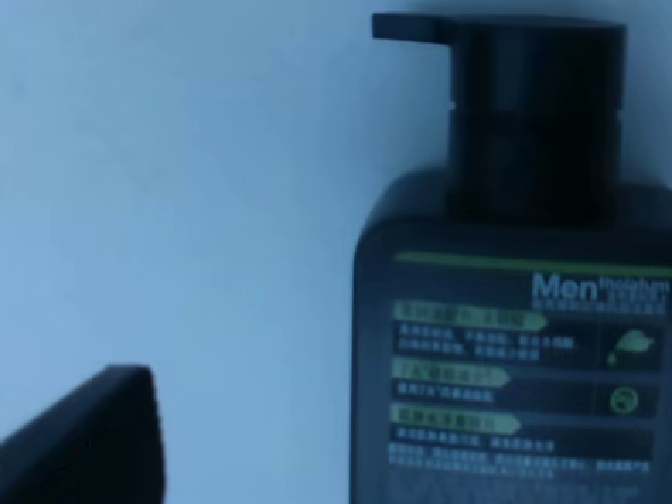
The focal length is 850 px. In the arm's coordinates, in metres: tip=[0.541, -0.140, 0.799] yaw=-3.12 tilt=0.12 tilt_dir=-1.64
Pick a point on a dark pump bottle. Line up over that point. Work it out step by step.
Dark pump bottle: at (532, 288)
Where the gripper would land: (474, 310)
Error right in the picture ≈ 0.010 m
Error up in the picture ≈ 0.005 m
Picture right, in the arm's axes = (cos(yaw), sin(yaw)) = (cos(-3.12), sin(-3.12)) = (-1.000, -0.022)
Picture up, in the arm's axes = (-sin(yaw), cos(yaw)) = (0.022, -1.000)
Move = error right * picture right + error up * picture up = 0.010 * (-1.000, -0.022) + 0.005 * (0.022, -1.000) = (-0.010, -0.005) m
Goal = tip + move = (0.541, -0.140) + (-0.010, -0.005) = (0.531, -0.145) m
Length of the move = sqrt((-0.010)^2 + (-0.005)^2) = 0.011 m
Lined up before moving (within 0.02 m)? 0.011 < 0.02, so yes
